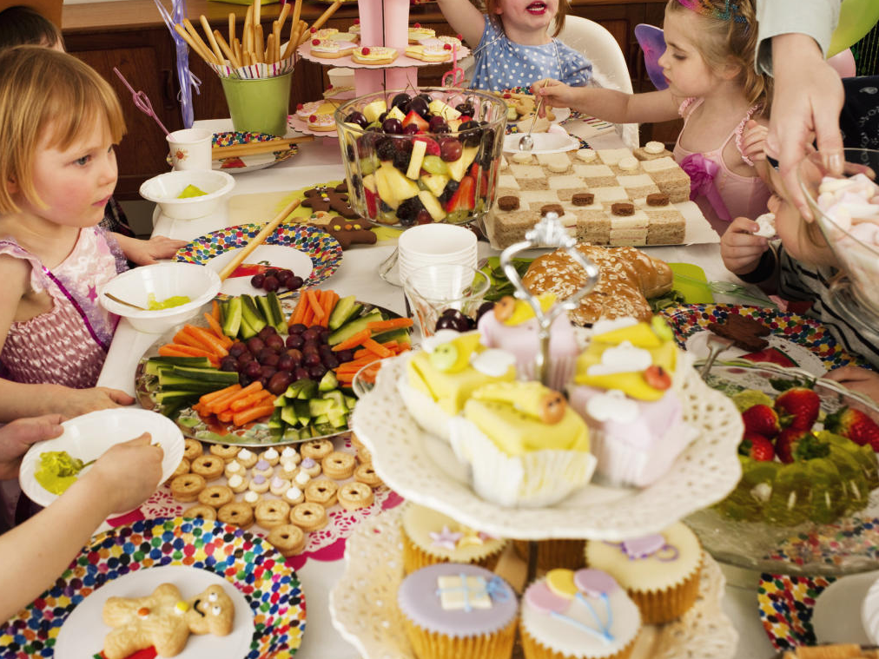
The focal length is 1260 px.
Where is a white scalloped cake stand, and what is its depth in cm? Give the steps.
Location: (579, 509)
Edge pixels: (376, 464), (738, 480)
Apparent size = √((738 − 376)² + (480 − 464)²) = 362 px
Real size ≈ 26.5 cm
Depth = focal length × real size / apparent size = 1260 × 26.5 / 362 = 92.2 cm
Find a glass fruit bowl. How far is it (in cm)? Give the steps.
Location: (422, 154)
Edge pixels: (345, 161), (499, 148)
Apparent size = √((499 − 345)² + (161 − 148)²) = 155 px
Real size ≈ 19.0 cm
Depth = focal length × real size / apparent size = 1260 × 19.0 / 155 = 154.5 cm
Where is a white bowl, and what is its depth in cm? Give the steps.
Location: (102, 438)
Edge pixels: (22, 467), (175, 424)
Apparent size = √((175 − 22)² + (467 − 424)²) = 159 px
Real size ≈ 16.3 cm
Depth = focal length × real size / apparent size = 1260 × 16.3 / 159 = 129.2 cm
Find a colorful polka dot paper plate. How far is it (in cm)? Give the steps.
Location: (274, 251)
Edge pixels: (174, 255), (342, 253)
Apparent size = √((342 − 174)² + (255 − 253)²) = 168 px
Real size ≈ 23.0 cm
Depth = focal length × real size / apparent size = 1260 × 23.0 / 168 = 172.5 cm
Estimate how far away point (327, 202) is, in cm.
187.6
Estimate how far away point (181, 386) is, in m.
1.365
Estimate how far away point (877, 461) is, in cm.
114.4
